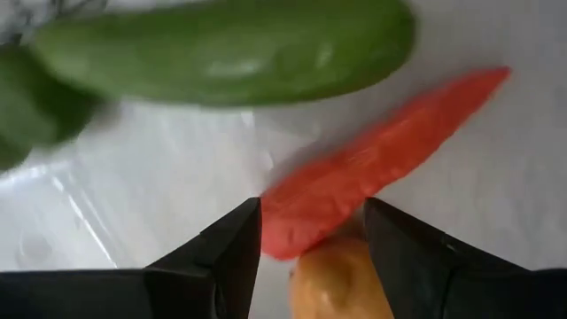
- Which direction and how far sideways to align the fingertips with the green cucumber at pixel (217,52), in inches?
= left: 1.4
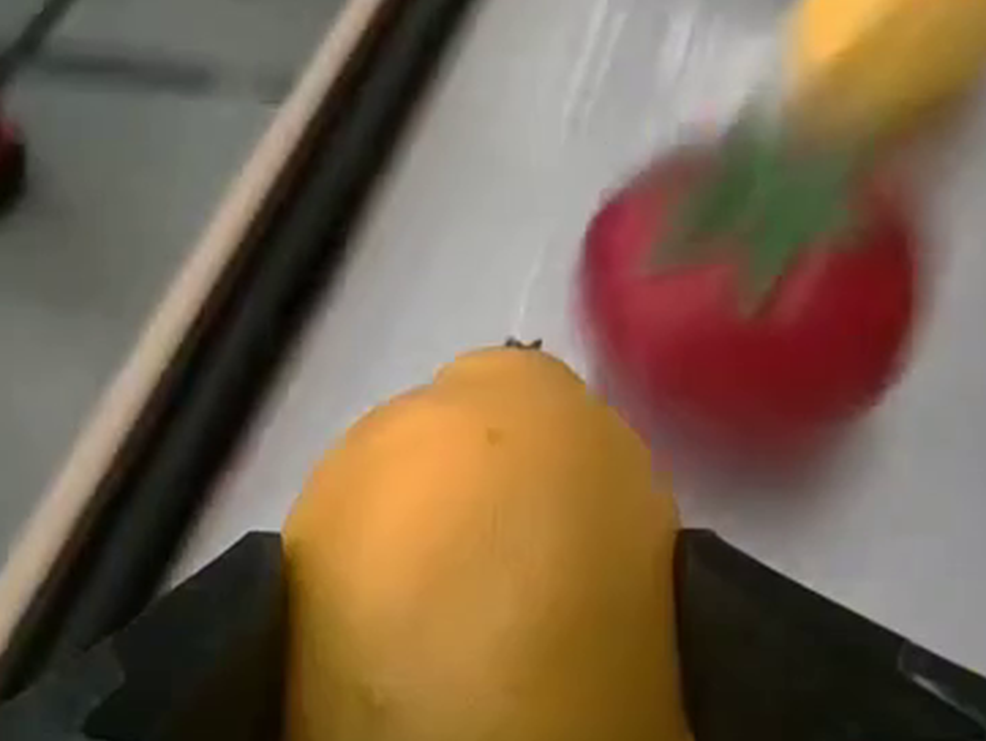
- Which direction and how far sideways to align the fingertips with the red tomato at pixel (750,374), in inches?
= right: 2.1
